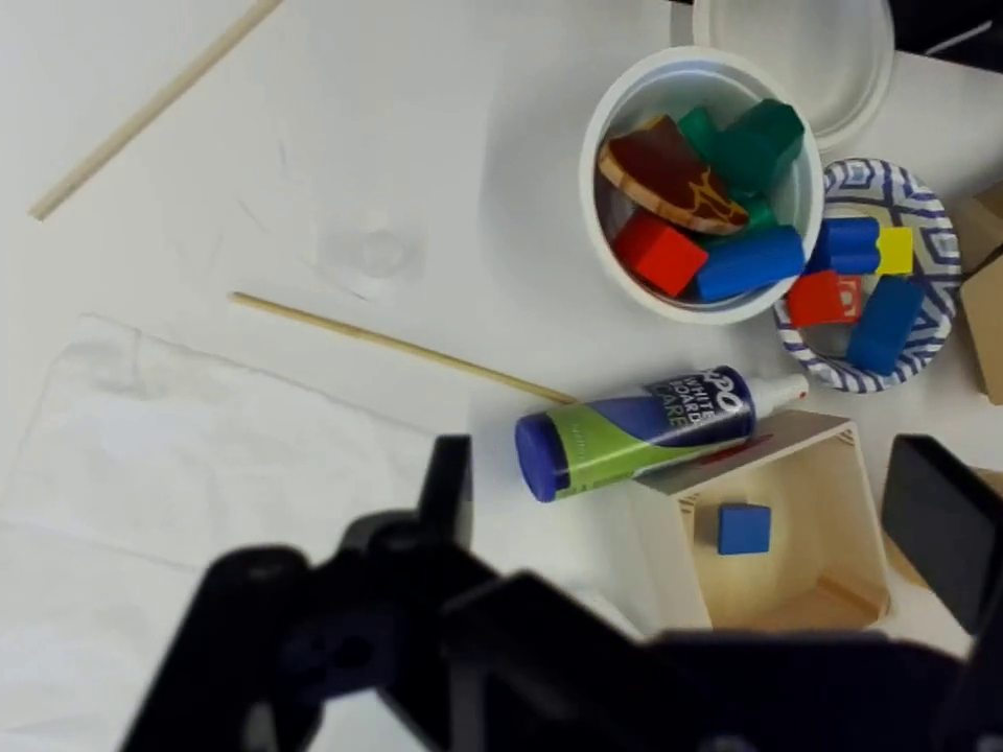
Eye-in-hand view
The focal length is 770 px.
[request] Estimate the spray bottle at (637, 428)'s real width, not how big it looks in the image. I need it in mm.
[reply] Approximately 47 millimeters
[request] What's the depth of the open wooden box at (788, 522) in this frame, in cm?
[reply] Approximately 51.3 centimeters
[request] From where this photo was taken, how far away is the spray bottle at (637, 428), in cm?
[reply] Approximately 42.8 centimeters
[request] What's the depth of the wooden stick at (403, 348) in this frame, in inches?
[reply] Approximately 17.2 inches
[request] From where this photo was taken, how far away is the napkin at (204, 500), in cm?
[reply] Approximately 41.4 centimeters
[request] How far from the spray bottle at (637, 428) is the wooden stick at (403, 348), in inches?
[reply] Approximately 5.5 inches
